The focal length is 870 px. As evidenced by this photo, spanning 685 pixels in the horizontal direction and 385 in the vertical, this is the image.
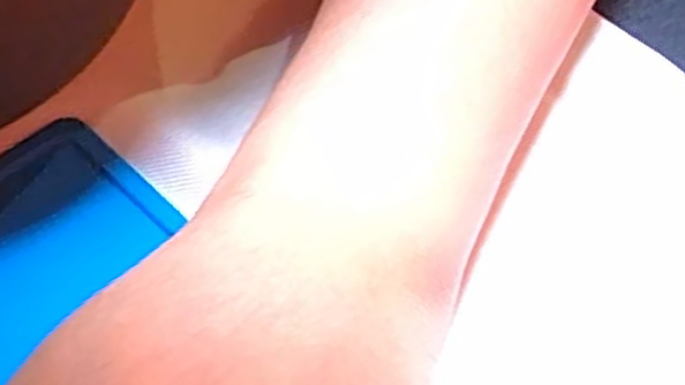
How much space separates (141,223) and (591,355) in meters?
0.23

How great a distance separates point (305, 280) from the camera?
14.9 centimetres

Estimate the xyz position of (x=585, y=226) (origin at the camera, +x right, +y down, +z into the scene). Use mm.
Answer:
(95, 13, 334)

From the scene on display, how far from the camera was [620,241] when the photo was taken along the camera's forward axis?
32.3 cm

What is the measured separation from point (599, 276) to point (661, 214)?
2.06 inches

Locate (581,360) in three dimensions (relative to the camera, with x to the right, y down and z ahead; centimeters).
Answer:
(10.4, 7.3, 37.0)

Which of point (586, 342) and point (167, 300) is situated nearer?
point (167, 300)

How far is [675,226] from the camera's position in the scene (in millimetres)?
295

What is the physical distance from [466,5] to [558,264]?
18.8cm

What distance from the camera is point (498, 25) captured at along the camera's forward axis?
192 millimetres

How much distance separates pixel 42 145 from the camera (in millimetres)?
223

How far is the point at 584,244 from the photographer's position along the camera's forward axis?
34.0cm

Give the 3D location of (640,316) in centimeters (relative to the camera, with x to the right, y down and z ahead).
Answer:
(11.7, 4.9, 33.4)

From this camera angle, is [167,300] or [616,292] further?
[616,292]

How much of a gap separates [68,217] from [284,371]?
101mm

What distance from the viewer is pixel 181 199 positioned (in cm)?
21.2

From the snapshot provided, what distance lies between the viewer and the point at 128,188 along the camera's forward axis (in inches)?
8.44

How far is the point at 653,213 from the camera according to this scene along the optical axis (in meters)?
0.30

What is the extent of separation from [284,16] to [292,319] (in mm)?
135

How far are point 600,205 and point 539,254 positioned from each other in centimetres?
4.8
